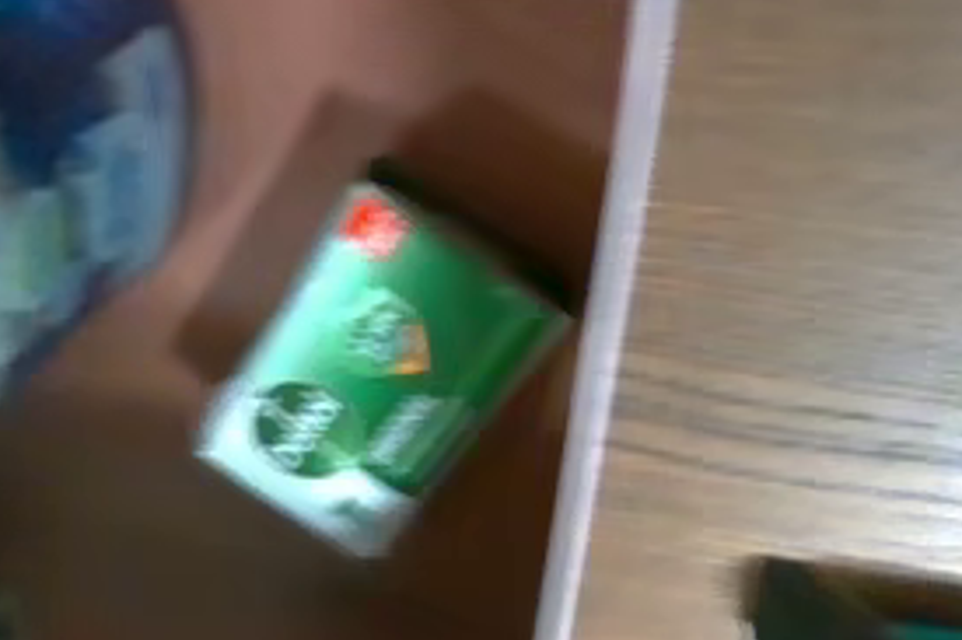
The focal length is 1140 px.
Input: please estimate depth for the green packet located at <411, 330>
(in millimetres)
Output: About 261 mm.
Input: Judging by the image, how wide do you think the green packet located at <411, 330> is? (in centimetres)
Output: About 5.5 cm.
